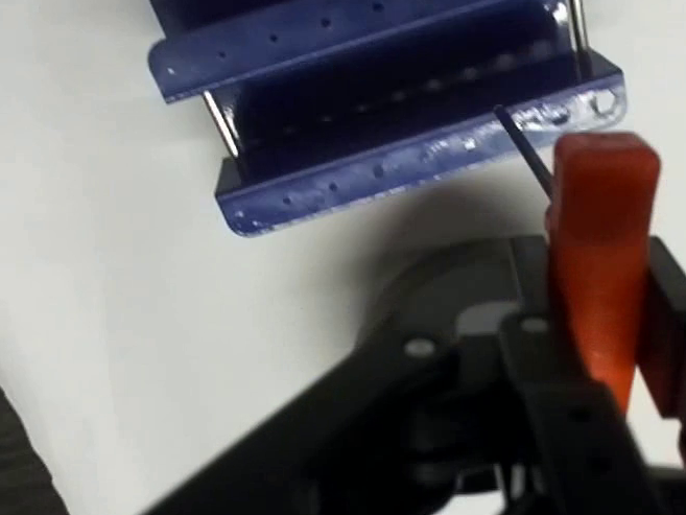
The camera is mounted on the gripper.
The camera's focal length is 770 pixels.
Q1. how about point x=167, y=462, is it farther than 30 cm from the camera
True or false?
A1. True.

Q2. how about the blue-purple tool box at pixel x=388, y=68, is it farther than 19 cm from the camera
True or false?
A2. True.

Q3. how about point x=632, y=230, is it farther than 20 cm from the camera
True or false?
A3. False.

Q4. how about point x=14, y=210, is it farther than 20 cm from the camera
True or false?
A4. True.

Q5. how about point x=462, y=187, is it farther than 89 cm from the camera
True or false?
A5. False.

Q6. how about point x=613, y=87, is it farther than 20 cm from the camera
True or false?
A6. True.

